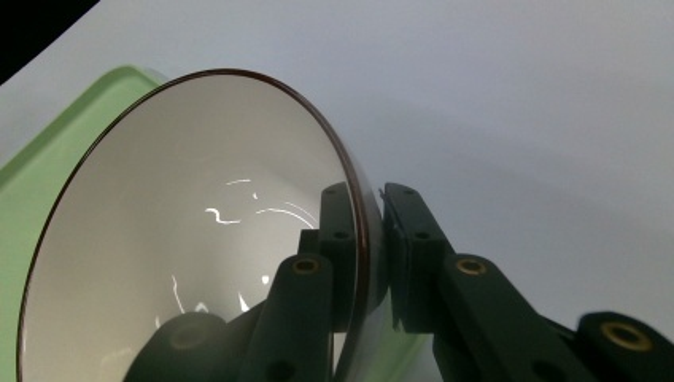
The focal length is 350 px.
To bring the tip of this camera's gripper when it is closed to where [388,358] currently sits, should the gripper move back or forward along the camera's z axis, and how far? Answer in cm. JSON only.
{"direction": "forward", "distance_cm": 4.6}

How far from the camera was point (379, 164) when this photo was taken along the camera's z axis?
213mm

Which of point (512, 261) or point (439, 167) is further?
point (439, 167)

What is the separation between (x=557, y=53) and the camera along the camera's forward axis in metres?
0.211

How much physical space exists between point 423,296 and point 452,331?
12 millimetres

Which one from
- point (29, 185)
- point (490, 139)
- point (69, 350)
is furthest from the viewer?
point (29, 185)

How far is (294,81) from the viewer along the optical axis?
0.270m

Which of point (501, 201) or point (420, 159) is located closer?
point (501, 201)

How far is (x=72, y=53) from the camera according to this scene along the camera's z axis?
412mm

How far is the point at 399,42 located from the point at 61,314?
0.821ft

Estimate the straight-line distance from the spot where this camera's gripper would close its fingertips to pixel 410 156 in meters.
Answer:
0.106

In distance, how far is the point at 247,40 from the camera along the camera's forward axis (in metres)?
0.315

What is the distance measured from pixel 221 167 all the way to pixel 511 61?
19.2cm

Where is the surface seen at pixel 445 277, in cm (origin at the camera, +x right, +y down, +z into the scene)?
(2.1, 1.7, 6.6)

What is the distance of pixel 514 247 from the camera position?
168 mm

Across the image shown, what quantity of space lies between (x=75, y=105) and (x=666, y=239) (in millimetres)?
454

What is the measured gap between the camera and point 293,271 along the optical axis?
0.066 metres

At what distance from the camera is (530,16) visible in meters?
0.229

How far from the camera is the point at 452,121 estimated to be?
211mm

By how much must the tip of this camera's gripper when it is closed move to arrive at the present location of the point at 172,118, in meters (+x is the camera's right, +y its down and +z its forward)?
(-0.068, -0.032, 0.011)

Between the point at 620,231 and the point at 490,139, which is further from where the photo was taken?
the point at 490,139

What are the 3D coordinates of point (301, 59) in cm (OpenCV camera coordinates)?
(-2.9, -10.6, 28.0)

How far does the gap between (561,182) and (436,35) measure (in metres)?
0.136

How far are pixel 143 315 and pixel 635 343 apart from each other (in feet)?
0.513

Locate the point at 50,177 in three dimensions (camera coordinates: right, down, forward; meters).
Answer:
(-0.256, -0.012, 0.306)

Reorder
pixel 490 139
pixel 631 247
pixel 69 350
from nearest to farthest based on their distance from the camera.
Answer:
pixel 69 350, pixel 631 247, pixel 490 139

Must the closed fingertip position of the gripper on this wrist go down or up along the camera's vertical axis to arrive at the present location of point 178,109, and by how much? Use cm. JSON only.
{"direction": "up", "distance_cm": 3.5}
